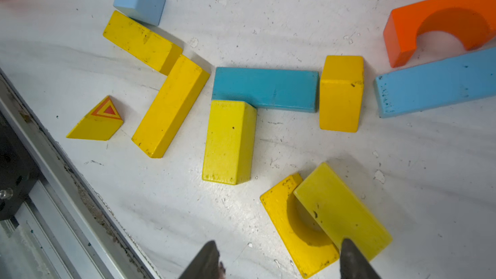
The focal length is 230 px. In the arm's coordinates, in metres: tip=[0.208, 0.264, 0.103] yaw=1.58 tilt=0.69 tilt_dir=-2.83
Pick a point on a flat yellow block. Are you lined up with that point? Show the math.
Flat yellow block: pixel (344, 209)
Spot straight below the gripper: (300, 219)
Offset right in the picture ~ 0.029 m
Offset up in the picture ~ 0.010 m
Picture right, in the arm's axes = (cos(yaw), sin(yaw)) = (cos(1.58), sin(1.58)) = (-0.009, 1.000)
Picture up, in the arm's axes = (-sin(yaw), cos(yaw)) = (-1.000, -0.009)
Move = offset right * picture right + offset up * picture up = 0.029 * (-0.009, 1.000) + 0.010 * (-1.000, -0.009) = (-0.010, 0.029) m
New position = tip + move = (0.208, 0.264) + (-0.010, 0.029) = (0.198, 0.293) m
Length of the move = sqrt((-0.010)**2 + 0.029**2) = 0.031 m
Lined up (within 0.02 m)? 0.031 >= 0.02, so no
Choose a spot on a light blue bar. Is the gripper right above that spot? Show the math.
Light blue bar: pixel (453, 80)
Spot straight below the gripper: (300, 219)
Offset right in the picture ~ 0.104 m
Offset up in the picture ~ 0.088 m
Picture right, in the arm's axes = (cos(yaw), sin(yaw)) = (cos(1.58), sin(1.58)) = (-0.009, 1.000)
Picture up, in the arm's axes = (-sin(yaw), cos(yaw)) = (-1.000, -0.009)
Move = offset right * picture right + offset up * picture up = 0.104 * (-0.009, 1.000) + 0.088 * (-1.000, -0.009) = (-0.089, 0.103) m
New position = tip + move = (0.208, 0.264) + (-0.089, 0.103) = (0.119, 0.367) m
Length of the move = sqrt((-0.089)**2 + 0.103**2) = 0.136 m
Lined up (within 0.02 m)? 0.136 >= 0.02, so no
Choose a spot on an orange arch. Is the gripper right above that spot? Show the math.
Orange arch: pixel (445, 20)
Spot straight below the gripper: (300, 219)
Offset right in the picture ~ 0.102 m
Offset up in the picture ~ 0.127 m
Picture right, in the arm's axes = (cos(yaw), sin(yaw)) = (cos(1.58), sin(1.58)) = (-0.009, 1.000)
Picture up, in the arm's axes = (-sin(yaw), cos(yaw)) = (-1.000, -0.009)
Move = offset right * picture right + offset up * picture up = 0.102 * (-0.009, 1.000) + 0.127 * (-1.000, -0.009) = (-0.128, 0.101) m
New position = tip + move = (0.208, 0.264) + (-0.128, 0.101) = (0.080, 0.365) m
Length of the move = sqrt((-0.128)**2 + 0.101**2) = 0.163 m
Lined up (within 0.02 m)? 0.163 >= 0.02, so no
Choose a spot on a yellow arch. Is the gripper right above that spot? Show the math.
Yellow arch: pixel (288, 223)
Spot straight below the gripper: (300, 219)
Offset right in the picture ~ -0.008 m
Offset up in the picture ~ -0.001 m
Picture right, in the arm's axes = (cos(yaw), sin(yaw)) = (cos(1.58), sin(1.58)) = (-0.009, 1.000)
Picture up, in the arm's axes = (-sin(yaw), cos(yaw)) = (-1.000, -0.009)
Move = offset right * picture right + offset up * picture up = -0.008 * (-0.009, 1.000) + (-0.001) * (-1.000, -0.009) = (0.001, -0.008) m
New position = tip + move = (0.208, 0.264) + (0.001, -0.008) = (0.209, 0.256) m
Length of the move = sqrt(0.001**2 + (-0.008)**2) = 0.008 m
Lined up (within 0.02 m)? 0.008 < 0.02, so yes
